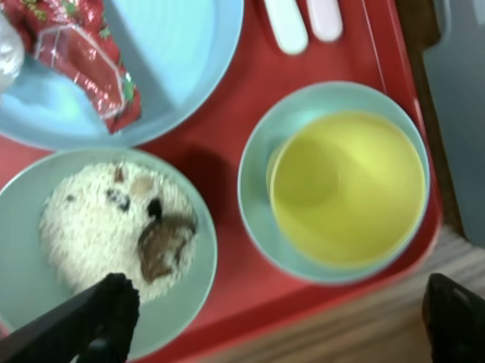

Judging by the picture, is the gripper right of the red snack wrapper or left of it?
right
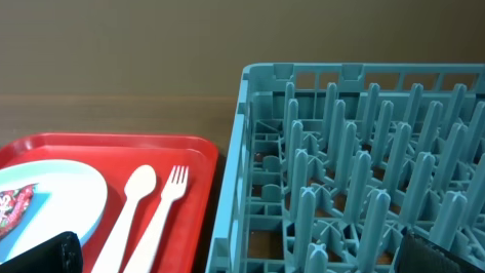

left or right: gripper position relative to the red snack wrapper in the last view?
right
